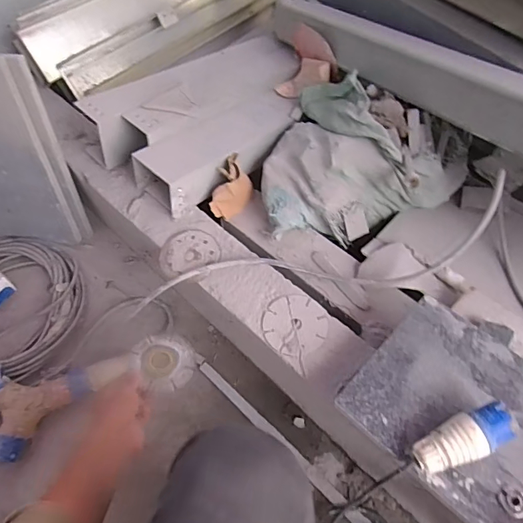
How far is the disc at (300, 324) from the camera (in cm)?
67.3
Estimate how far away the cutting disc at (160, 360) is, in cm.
65.5
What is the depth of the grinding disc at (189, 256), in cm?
75.3
